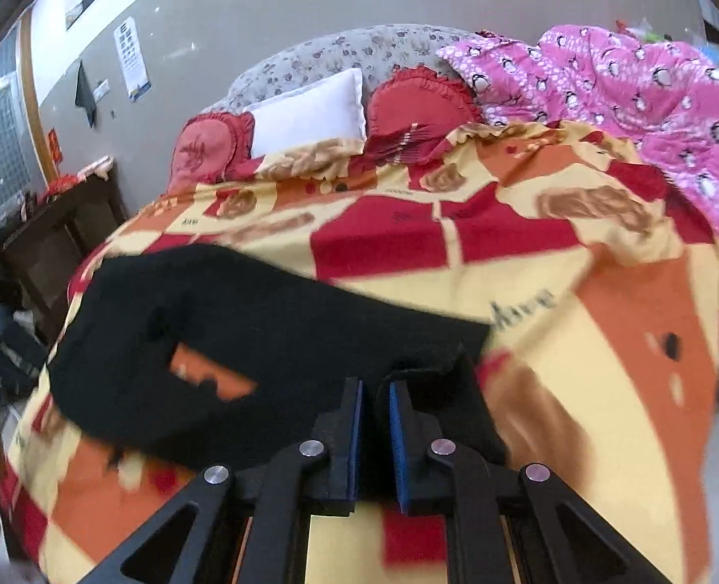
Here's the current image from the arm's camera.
Checking: how far is the surface at (634,256) from my camera right now in cm?
About 25.5 centimetres

Give the pixel coordinates of the pants.
(245,324)

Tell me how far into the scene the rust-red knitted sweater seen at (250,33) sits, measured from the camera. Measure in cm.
This image doesn't seem to have a rust-red knitted sweater in it.

From where this photo was taken, how far away is the surface at (633,276) in cm?
About 25.5 centimetres

